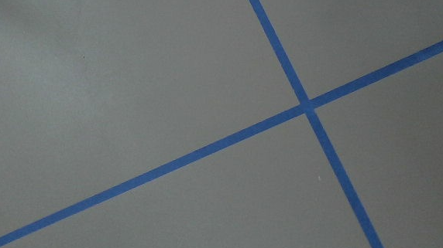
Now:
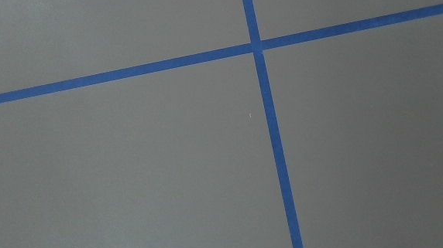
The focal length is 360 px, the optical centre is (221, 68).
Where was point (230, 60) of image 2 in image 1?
[284, 126]
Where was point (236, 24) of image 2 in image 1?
[281, 89]
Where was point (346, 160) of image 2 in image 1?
[434, 206]
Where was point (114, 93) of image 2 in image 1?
[178, 183]
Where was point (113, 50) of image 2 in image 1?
[169, 141]
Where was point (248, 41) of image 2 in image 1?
[297, 103]
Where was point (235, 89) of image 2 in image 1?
[296, 154]
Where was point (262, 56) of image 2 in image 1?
[315, 115]
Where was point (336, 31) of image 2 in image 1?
[383, 73]
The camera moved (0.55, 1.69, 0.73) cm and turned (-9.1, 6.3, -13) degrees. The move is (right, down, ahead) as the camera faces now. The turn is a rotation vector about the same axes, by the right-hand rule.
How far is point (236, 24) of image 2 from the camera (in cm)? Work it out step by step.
Same point in image 1: (281, 89)
Lens distortion: small
Corrected for the turn = (281, 89) rotated by (9.1, -6.3, 13) degrees = (241, 41)
Parallax in y = 41 - 24 = 17 px
Pixels from centre = 41 - 68 = -27 px
Depth = (focal length · move down - pixels from centre · move ahead) / parallax = (360 · 1.69 - (-27) · 0.73) / 17 = (608.4 - (-19.71)) / 17 = 628.11 / 17 = 36.9 cm
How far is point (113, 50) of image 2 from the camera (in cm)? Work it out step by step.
Same point in image 1: (169, 141)
Lens distortion: small
Corrected for the turn = (169, 141) rotated by (9.1, -6.3, 13) degrees = (120, 66)
Parallax in y = 66 - 50 = 16 px
Pixels from centre = 66 - 68 = -2 px
Depth = (focal length · move down - pixels from centre · move ahead) / parallax = (360 · 1.69 - (-2) · 0.73) / 16 = (608.4 - (-1.46)) / 16 = 609.86 / 16 = 38.1 cm
